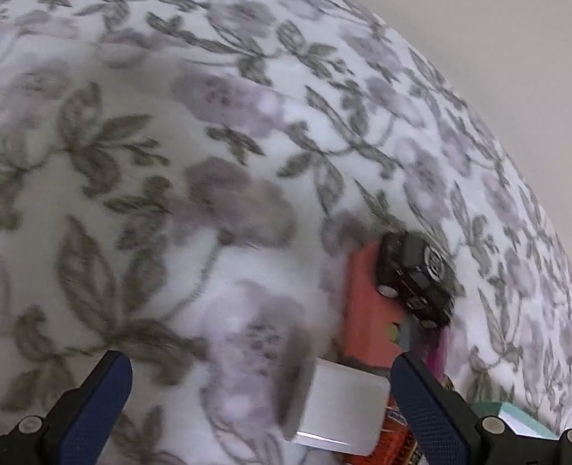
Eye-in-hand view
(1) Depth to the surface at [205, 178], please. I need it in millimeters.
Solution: 180 mm.
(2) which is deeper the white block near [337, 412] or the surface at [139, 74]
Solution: The surface at [139, 74].
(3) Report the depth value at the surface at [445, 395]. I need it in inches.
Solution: 3.3 in.
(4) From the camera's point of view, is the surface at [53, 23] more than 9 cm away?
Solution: Yes.
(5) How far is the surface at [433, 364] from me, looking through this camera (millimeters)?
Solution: 171 mm.
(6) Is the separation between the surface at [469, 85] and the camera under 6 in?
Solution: No.
